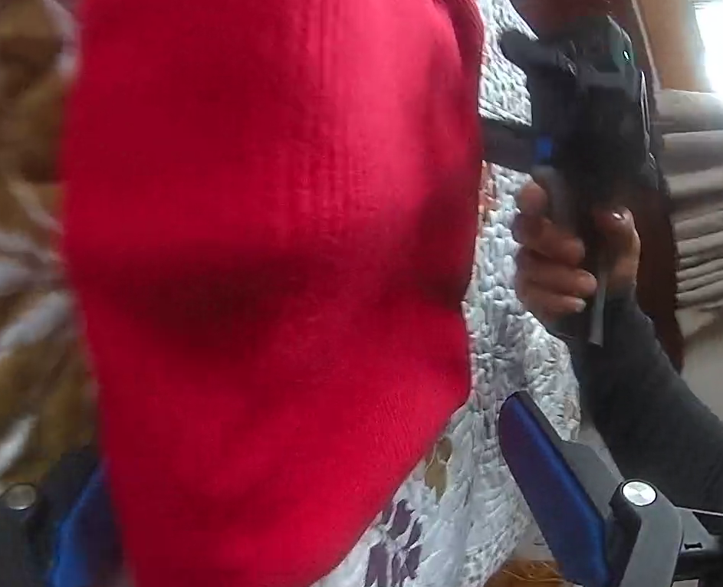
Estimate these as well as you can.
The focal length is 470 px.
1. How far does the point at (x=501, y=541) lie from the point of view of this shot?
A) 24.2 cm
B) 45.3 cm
B)
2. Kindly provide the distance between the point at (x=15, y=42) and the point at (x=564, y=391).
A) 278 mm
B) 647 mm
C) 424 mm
B)
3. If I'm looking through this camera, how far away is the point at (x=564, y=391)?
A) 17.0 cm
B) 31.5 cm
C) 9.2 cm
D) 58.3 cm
D)
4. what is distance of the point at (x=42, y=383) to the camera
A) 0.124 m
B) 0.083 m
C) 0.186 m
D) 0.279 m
B)
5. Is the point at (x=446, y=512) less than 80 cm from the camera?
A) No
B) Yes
B)
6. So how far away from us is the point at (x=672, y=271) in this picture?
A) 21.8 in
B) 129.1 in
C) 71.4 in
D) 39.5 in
D)
